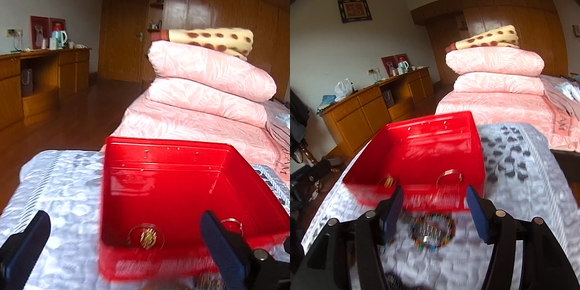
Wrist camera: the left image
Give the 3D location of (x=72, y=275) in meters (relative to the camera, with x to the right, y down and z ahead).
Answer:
(-0.077, 0.143, 0.179)

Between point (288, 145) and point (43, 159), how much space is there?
958 mm

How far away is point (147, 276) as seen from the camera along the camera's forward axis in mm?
180

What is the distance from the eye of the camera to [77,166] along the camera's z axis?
366mm

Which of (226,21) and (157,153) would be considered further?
(226,21)

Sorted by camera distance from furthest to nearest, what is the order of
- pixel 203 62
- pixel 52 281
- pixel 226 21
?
1. pixel 226 21
2. pixel 203 62
3. pixel 52 281

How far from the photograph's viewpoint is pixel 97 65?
3.815 m

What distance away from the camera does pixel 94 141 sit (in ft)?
5.231

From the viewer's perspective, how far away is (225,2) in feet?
8.201

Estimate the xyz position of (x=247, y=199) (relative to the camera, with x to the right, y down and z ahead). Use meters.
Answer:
(0.181, 0.090, 0.315)

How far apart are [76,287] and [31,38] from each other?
2.590 metres

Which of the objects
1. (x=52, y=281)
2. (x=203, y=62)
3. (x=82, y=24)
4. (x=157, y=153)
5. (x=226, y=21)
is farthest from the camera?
(x=82, y=24)

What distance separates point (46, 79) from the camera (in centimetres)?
200.4

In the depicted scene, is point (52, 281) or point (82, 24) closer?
point (52, 281)

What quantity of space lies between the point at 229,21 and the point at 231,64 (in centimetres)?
261.7

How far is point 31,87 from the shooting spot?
165.9 cm

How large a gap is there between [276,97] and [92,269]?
3762mm

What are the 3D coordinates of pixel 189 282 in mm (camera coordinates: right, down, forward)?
(55, 155, 191)

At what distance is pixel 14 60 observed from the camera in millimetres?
1313

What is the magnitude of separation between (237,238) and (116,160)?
30.0cm

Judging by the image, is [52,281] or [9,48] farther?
[9,48]

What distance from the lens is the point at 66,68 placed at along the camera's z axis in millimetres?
2144

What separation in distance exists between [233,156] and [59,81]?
2.161 metres
